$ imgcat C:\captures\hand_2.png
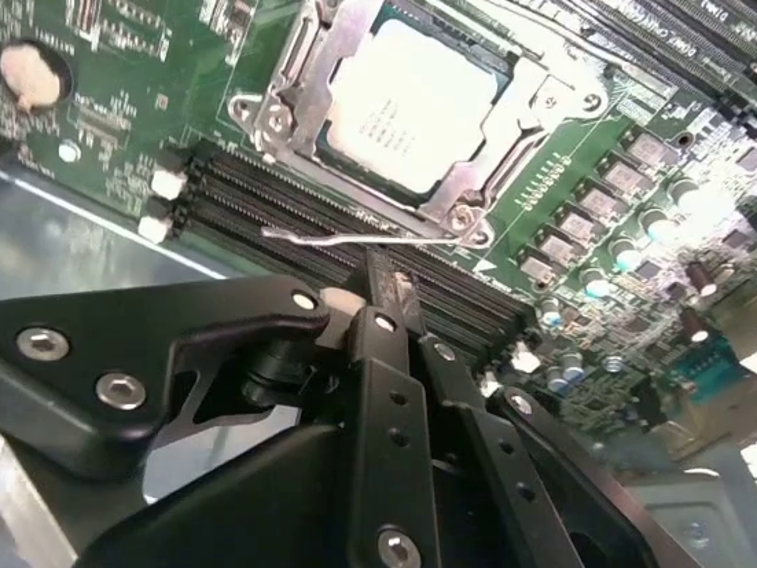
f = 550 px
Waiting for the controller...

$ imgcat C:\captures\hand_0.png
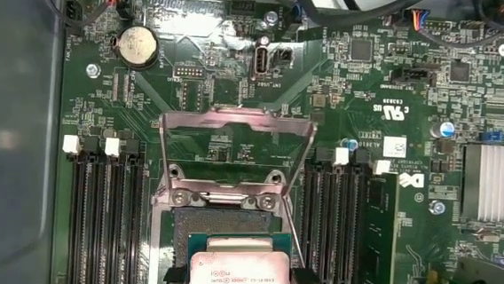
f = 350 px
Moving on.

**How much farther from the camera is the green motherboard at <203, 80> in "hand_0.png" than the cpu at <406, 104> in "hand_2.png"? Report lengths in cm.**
2.7

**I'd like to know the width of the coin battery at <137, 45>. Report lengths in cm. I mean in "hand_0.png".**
2.2

